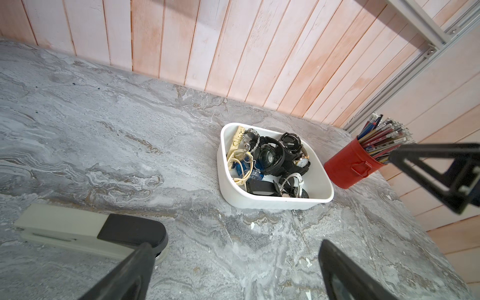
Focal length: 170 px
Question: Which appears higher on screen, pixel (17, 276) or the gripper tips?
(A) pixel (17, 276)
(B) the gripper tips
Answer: (B) the gripper tips

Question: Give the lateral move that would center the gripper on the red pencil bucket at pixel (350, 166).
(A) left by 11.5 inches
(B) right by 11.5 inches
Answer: (B) right by 11.5 inches

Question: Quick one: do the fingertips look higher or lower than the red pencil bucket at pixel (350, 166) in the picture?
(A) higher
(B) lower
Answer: (B) lower

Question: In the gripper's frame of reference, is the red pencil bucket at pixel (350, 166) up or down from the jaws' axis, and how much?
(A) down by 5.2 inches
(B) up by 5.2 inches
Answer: (A) down by 5.2 inches

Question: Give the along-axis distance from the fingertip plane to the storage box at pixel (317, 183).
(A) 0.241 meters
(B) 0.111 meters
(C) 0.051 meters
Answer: (A) 0.241 meters

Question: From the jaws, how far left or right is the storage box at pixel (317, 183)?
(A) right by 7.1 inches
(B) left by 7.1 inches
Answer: (A) right by 7.1 inches

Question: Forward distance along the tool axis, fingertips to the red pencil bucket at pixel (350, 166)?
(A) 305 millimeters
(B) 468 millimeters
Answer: (A) 305 millimeters

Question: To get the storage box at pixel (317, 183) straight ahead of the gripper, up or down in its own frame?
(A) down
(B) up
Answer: (A) down

